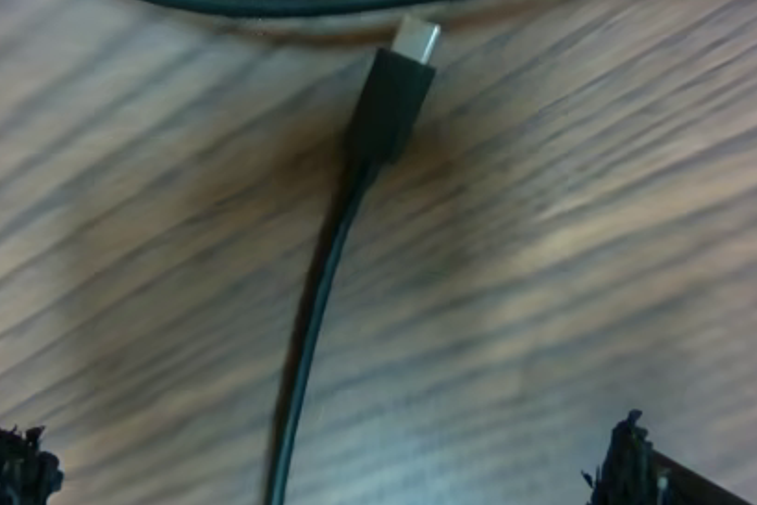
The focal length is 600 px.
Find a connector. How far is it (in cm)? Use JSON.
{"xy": [398, 82], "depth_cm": 11.9}
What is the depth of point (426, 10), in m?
0.119
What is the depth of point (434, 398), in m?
0.140
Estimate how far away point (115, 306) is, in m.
0.134
